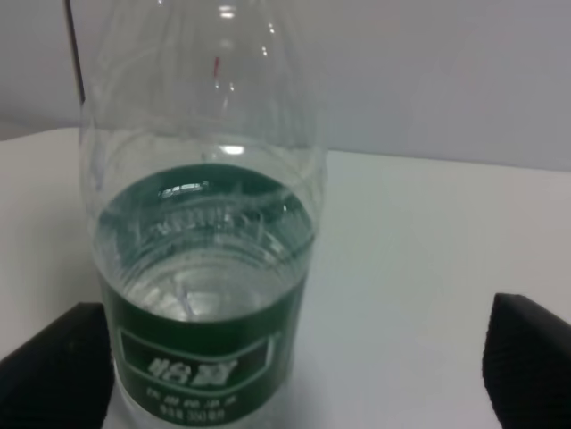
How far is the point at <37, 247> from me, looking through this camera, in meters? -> 0.24 meters.
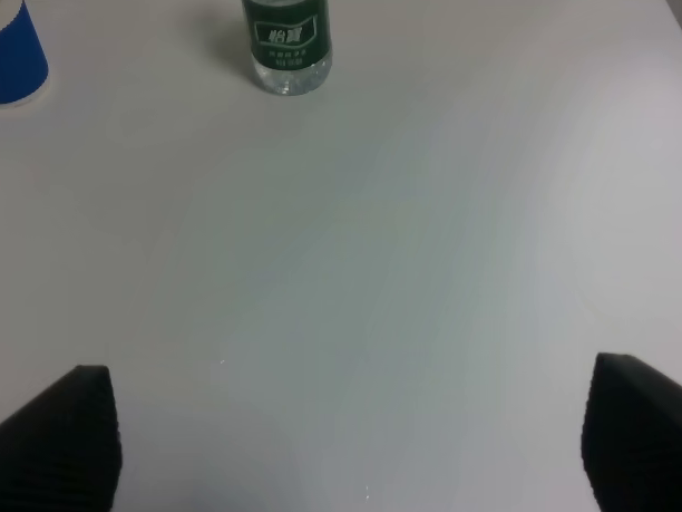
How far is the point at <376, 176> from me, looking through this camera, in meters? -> 0.45 meters.
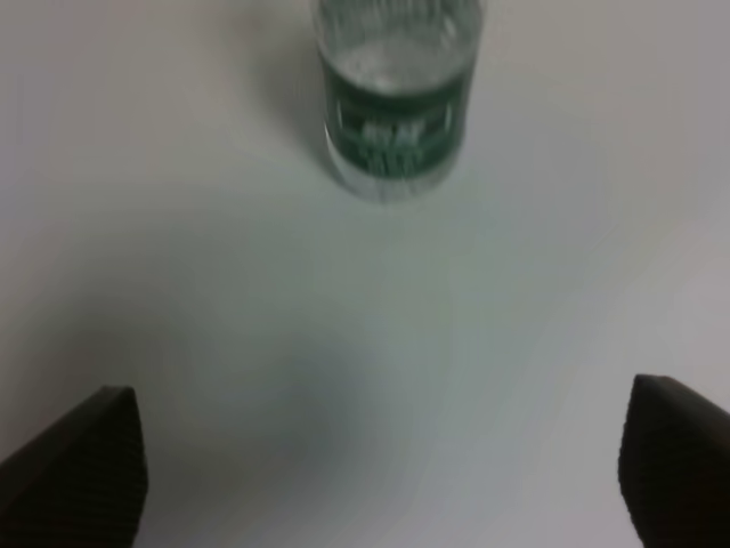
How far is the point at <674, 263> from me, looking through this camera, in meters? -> 0.29 meters.
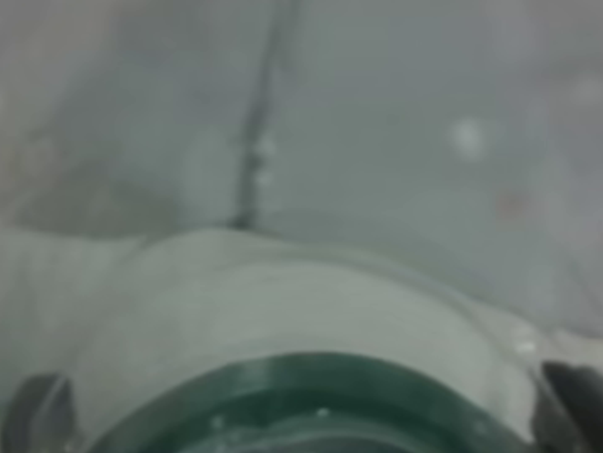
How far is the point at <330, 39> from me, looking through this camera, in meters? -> 0.29 meters.
